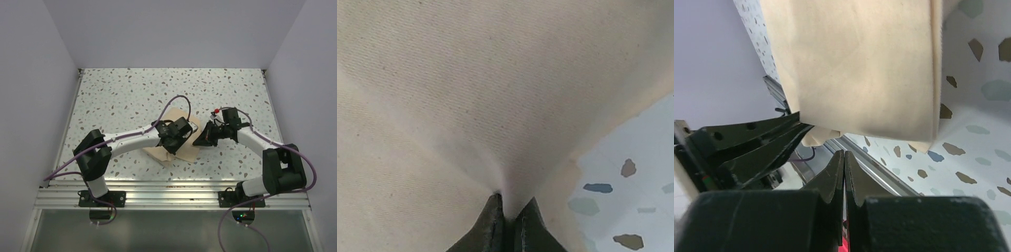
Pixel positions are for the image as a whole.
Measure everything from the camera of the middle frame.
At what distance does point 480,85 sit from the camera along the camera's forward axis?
17.2cm

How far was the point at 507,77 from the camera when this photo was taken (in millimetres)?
171

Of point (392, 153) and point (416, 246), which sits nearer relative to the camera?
point (392, 153)

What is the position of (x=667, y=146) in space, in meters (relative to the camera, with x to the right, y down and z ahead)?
(0.087, 0.011, 0.196)

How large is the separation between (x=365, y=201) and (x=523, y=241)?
133 millimetres

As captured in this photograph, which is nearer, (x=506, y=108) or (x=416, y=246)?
(x=506, y=108)

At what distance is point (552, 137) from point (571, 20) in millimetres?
58

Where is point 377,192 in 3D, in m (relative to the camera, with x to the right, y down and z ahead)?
(-0.066, 0.034, 0.201)

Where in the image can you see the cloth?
[414,47]

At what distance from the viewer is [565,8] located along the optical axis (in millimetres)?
159

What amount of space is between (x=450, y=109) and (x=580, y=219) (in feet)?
0.336

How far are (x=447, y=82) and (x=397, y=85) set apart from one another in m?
0.022

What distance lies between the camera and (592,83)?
178 millimetres

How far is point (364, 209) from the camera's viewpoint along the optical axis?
0.676 feet

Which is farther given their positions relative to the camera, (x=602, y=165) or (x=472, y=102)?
(x=602, y=165)

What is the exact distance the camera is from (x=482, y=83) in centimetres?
17.2

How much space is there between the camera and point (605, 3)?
15.9 centimetres

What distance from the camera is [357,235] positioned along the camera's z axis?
213 millimetres
